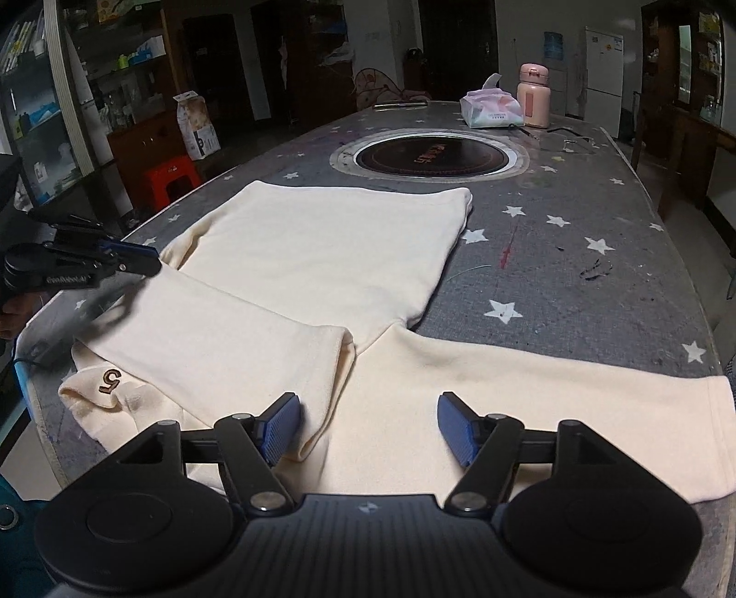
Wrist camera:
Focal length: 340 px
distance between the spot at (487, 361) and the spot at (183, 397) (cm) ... 17.3
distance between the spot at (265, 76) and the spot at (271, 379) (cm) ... 500.2
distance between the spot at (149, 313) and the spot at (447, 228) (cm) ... 25.4
